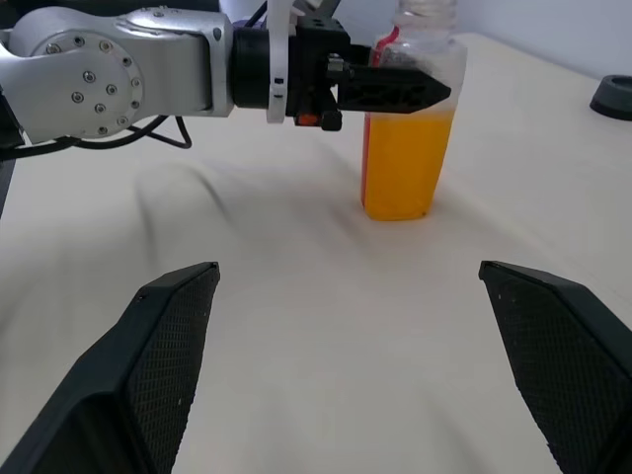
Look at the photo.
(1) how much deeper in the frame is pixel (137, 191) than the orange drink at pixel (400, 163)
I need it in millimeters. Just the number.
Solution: 60
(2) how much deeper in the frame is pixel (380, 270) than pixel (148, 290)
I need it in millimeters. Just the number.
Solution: 203
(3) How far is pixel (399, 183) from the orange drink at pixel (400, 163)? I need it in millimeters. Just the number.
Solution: 18
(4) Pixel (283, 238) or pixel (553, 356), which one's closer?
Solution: pixel (553, 356)
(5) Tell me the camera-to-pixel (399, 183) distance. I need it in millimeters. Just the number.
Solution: 297
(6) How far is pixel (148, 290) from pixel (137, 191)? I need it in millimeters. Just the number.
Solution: 299
